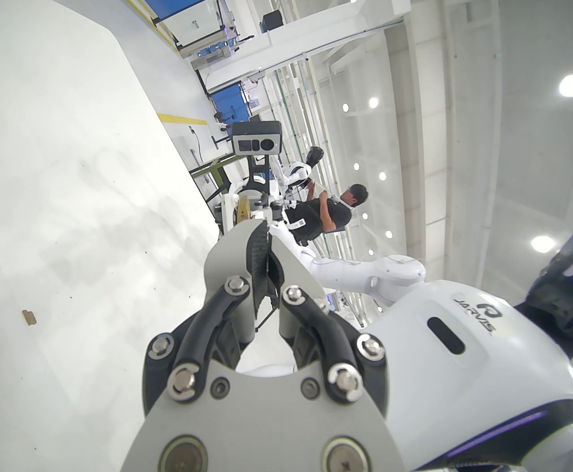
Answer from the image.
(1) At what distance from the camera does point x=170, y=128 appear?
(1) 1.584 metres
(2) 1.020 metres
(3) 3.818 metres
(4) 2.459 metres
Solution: (4)
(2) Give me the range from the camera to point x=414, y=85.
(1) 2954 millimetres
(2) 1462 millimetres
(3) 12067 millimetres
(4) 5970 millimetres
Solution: (1)
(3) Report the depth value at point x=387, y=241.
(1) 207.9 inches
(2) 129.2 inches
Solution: (1)
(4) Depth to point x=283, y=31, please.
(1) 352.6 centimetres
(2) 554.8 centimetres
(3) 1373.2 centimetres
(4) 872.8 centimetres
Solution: (1)
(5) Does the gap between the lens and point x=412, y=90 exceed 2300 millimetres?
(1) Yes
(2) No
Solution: (1)
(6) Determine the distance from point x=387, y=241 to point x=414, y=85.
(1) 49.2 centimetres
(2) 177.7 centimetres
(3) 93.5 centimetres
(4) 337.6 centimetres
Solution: (4)
